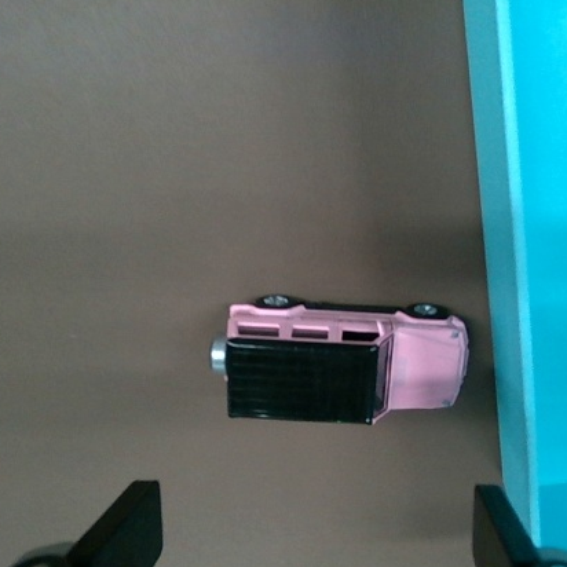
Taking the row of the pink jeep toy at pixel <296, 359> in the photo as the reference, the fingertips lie below it.
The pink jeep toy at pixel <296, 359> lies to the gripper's left.
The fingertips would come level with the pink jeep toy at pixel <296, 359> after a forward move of 3.5 inches.
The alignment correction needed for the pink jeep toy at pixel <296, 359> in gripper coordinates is 0.7 inches to the left and 0.9 inches up.
